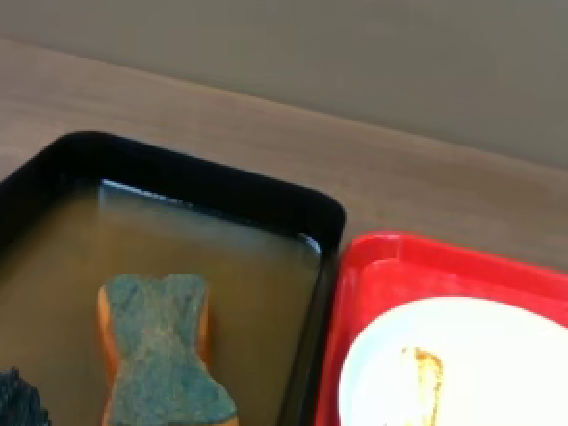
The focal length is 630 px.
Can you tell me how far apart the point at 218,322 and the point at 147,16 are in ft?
1.144

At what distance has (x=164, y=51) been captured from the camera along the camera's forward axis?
595mm

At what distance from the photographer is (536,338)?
35.5 centimetres

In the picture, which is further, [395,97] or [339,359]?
[395,97]

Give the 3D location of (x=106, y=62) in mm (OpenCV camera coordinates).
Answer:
(-165, -142, 605)

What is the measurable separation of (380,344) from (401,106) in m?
0.327

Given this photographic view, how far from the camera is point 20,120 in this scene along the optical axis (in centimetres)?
48.4

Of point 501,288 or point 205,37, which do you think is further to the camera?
point 205,37

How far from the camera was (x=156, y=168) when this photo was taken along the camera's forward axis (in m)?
0.413

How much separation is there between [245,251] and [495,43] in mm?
328

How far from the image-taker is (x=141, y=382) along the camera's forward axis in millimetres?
267

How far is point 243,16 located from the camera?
56.9cm

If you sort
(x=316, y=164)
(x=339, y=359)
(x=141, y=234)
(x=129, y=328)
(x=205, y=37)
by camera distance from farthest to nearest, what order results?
(x=205, y=37) > (x=316, y=164) > (x=141, y=234) > (x=339, y=359) > (x=129, y=328)

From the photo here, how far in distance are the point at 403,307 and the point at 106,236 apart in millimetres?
179

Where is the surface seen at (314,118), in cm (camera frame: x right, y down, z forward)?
(3.1, -9.0, 59.2)

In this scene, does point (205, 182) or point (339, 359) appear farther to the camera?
point (205, 182)

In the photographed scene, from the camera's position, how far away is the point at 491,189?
21.45 inches

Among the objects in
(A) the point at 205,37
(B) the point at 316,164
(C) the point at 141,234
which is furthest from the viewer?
(A) the point at 205,37

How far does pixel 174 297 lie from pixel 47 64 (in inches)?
13.92

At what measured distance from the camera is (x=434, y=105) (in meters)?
0.597

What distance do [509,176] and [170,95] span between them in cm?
32.3

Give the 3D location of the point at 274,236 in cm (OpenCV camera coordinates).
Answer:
(-0.5, 1.5, 41.2)

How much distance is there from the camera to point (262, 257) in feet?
1.282
